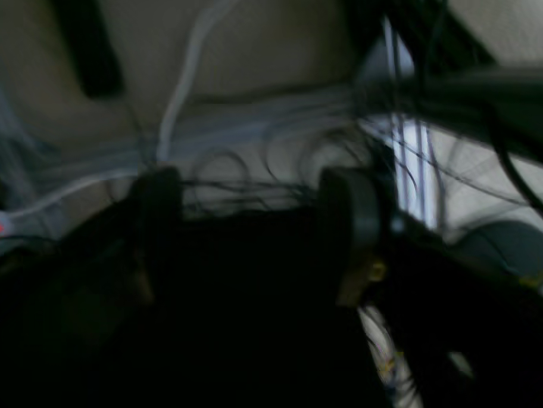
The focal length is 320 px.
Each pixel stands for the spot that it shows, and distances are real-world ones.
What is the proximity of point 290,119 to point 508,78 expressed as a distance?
410 mm

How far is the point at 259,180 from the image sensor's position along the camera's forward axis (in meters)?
0.728

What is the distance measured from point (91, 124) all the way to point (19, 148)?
16.9cm

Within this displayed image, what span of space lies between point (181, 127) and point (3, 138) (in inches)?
15.15

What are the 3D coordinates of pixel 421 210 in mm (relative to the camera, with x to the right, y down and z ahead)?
(313, 14, 691)

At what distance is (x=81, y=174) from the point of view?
28.05 inches

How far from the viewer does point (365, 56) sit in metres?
0.606

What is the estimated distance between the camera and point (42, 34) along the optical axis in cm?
65.2

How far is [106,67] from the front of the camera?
2.184 ft

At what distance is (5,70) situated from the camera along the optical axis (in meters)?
0.685

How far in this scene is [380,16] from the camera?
0.579 meters

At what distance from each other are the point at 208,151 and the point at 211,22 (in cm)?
24.6

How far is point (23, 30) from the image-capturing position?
65.1cm

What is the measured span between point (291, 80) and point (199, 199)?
13.17 inches

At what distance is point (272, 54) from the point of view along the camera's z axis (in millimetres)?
632

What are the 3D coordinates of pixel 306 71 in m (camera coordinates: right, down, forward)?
(0.068, -0.259, 0.638)

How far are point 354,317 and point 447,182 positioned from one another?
0.436m

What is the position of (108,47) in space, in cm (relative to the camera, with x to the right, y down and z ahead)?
(-33.4, -32.1, 65.0)
